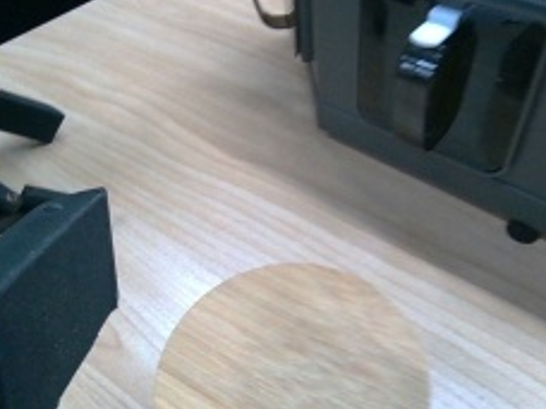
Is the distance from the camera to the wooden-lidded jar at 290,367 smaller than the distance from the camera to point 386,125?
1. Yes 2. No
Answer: 1
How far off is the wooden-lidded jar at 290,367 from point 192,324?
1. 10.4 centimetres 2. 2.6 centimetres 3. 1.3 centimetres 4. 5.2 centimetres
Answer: 2
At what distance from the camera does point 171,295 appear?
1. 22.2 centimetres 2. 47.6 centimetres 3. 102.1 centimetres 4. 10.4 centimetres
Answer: 1
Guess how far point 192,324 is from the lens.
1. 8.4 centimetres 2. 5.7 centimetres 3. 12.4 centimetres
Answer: 3
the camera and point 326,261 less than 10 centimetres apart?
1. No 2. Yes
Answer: 1
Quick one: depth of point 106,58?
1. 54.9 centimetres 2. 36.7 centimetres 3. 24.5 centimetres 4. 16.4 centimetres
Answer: 2
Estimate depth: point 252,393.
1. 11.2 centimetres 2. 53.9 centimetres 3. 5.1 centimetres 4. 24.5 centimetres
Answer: 1
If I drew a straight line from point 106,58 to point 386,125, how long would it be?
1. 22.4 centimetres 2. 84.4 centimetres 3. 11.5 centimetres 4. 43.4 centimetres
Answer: 1
